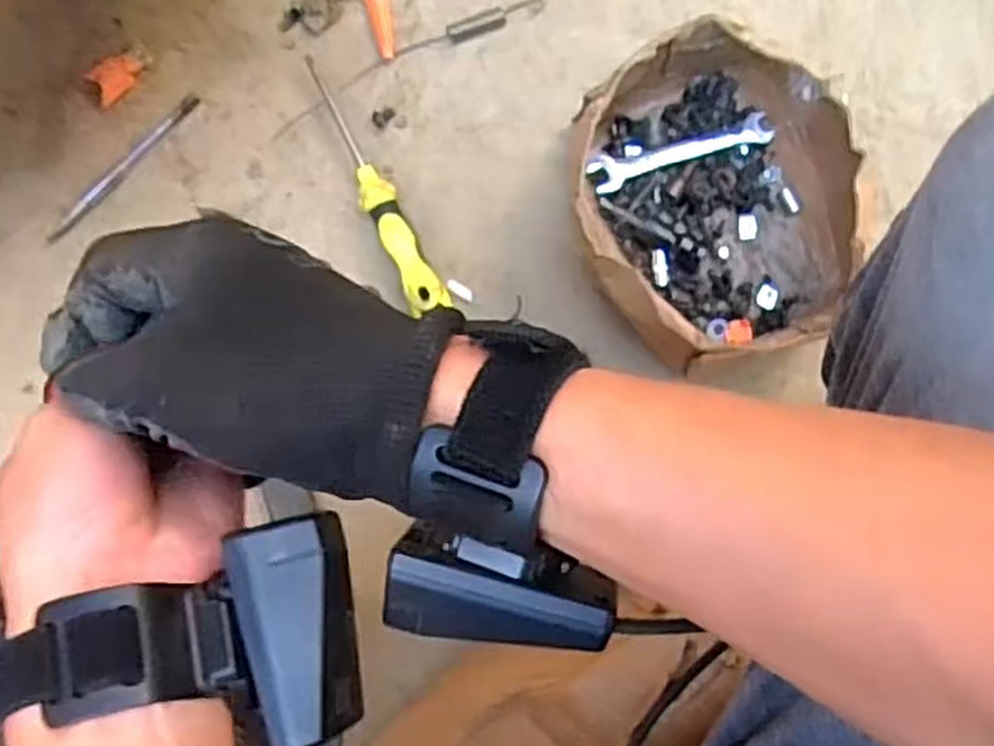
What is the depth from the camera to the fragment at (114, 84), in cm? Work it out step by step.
Edge pixels: (96, 99), (145, 60)
True span across the line of sight ≈ 4.2 cm
Span in the image = √((145 − 96)² + (99 − 60)²) = 63 px
Focal length ≈ 880 px
Distance from the camera = focal length × true span ÷ span in the image = 880 × 4.2 ÷ 63 = 58.7 cm
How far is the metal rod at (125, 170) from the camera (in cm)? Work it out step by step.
Edge pixels: (47, 241), (198, 96)
True span across the line of sight ≈ 14.2 cm
Span in the image = √((198 − 47)² + (241 − 96)²) = 209 px
Distance from the camera = focal length × true span ÷ span in the image = 880 × 14.2 ÷ 209 = 59.8 cm
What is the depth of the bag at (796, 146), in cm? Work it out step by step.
Edge pixels: (701, 15), (701, 367)
True span across the line of sight ≈ 23.3 cm
Span in the image = 367 − 15 = 352 px
Distance from the camera = focal length × true span ÷ span in the image = 880 × 23.3 ÷ 352 = 58.2 cm
